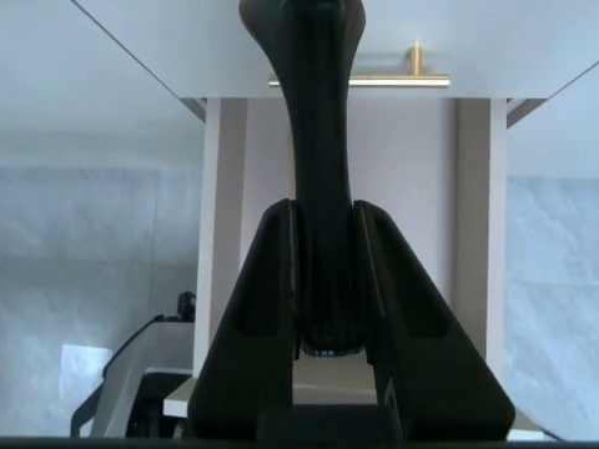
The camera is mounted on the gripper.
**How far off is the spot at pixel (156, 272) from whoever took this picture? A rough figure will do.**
Looks like 43 inches.

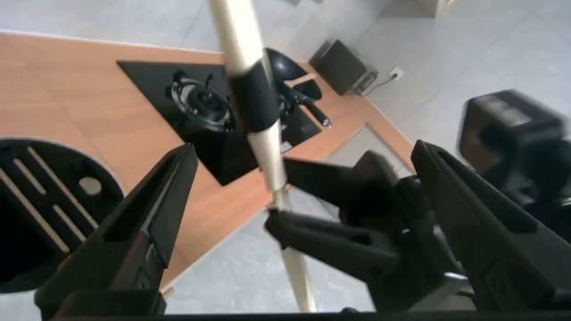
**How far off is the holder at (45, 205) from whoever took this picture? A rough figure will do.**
Looks like 9 inches.

